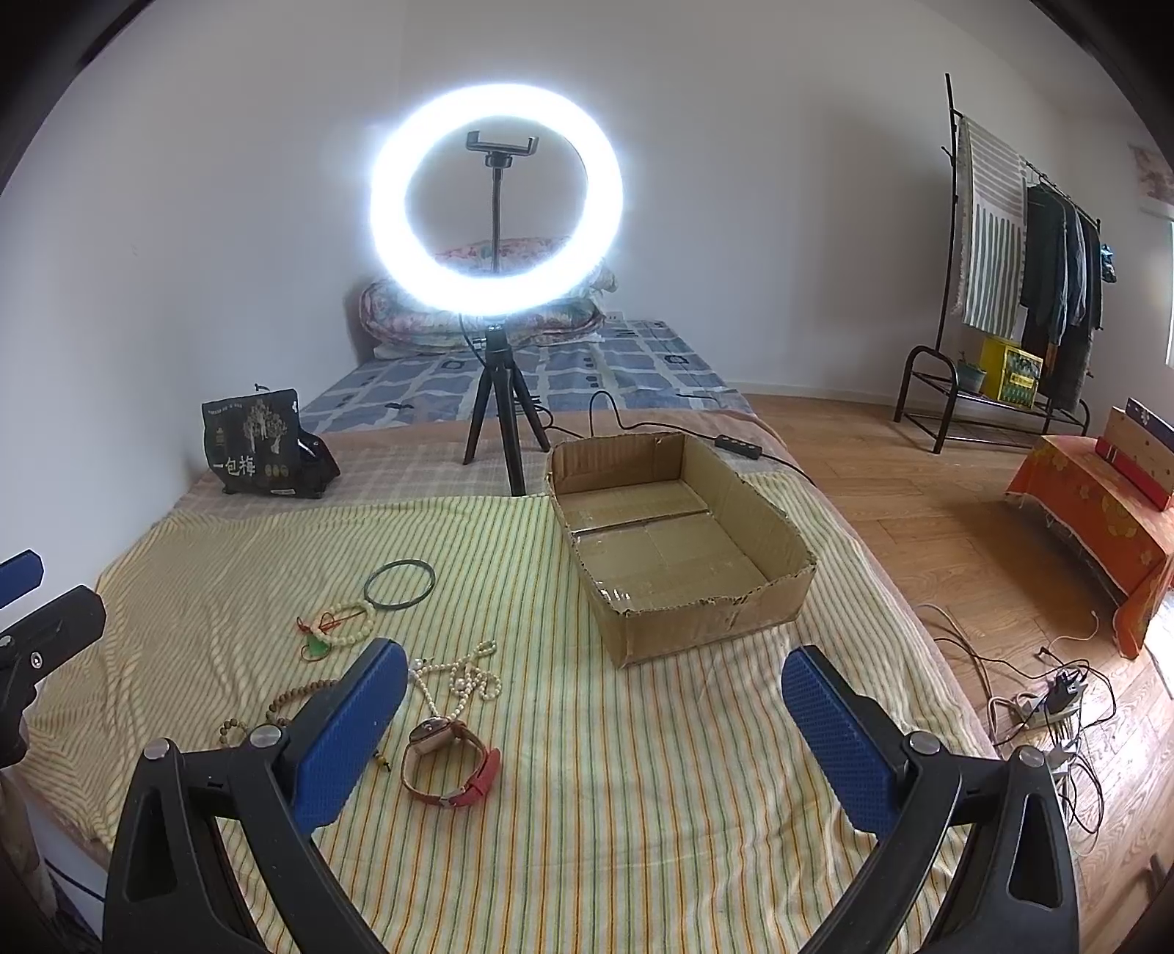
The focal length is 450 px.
Q1. Ignore everything else; how wide is the cardboard box located at (687,558)?
Options: 10.1 cm | 5.6 cm | 18.2 cm
A1. 18.2 cm

Q2. In this image, which is closer: the striped cloth located at (658,806) or the tripod?
Options: the striped cloth | the tripod
A2. the striped cloth

